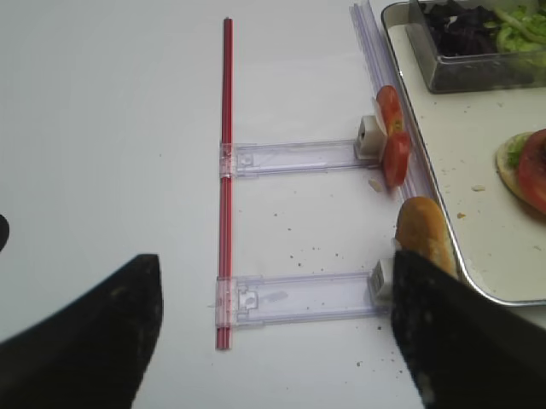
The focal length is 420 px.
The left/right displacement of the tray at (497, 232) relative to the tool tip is 19.0 cm to the right.
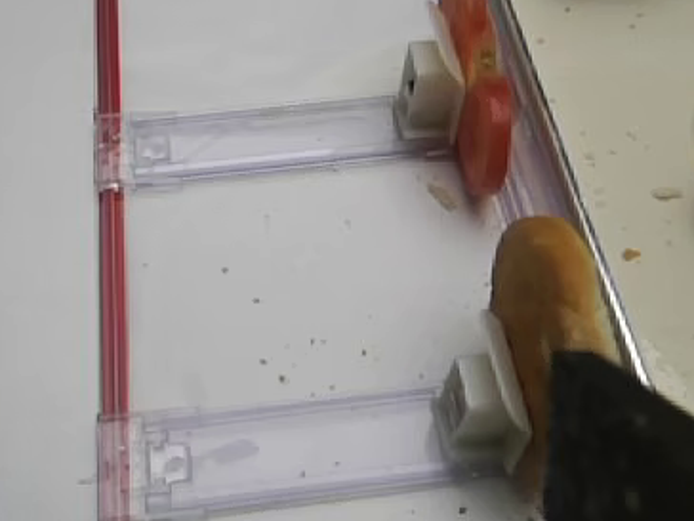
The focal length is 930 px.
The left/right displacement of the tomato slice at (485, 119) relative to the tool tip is 8.5 cm to the right.
